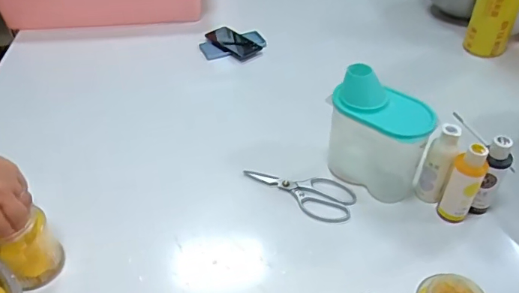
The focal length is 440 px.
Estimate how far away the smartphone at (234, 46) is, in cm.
117.4
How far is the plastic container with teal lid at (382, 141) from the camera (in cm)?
74.2
